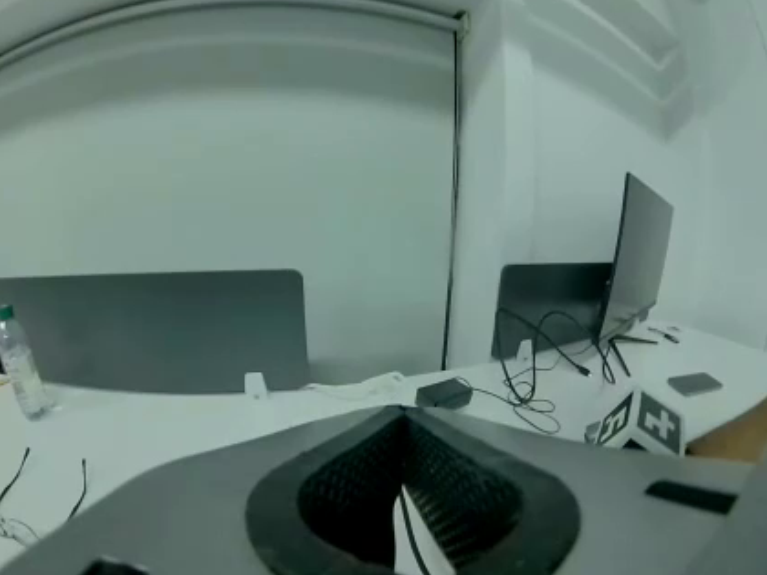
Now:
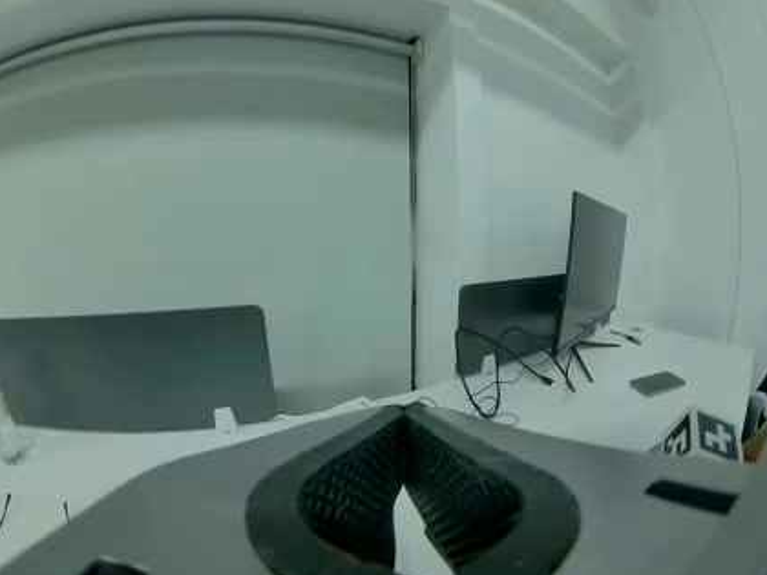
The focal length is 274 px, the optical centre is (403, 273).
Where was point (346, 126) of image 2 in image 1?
[390, 99]
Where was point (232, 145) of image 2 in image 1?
[275, 114]
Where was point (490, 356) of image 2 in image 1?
[527, 342]
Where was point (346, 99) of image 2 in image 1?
[390, 72]
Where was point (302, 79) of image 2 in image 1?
[346, 51]
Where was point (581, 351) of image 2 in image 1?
[619, 345]
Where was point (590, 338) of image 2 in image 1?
[628, 333]
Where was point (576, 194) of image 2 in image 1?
[629, 176]
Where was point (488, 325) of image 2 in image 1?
[528, 309]
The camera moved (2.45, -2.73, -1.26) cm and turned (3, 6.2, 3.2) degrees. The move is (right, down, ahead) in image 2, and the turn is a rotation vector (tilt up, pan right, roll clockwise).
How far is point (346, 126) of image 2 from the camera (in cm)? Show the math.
In image 1: (390, 99)
Lens distortion: too large to triangulate
Depth by eye ~ 74.7 cm
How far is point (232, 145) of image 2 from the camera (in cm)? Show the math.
In image 1: (275, 114)
Lens distortion: too large to triangulate
Depth by eye ~ 63.0 cm
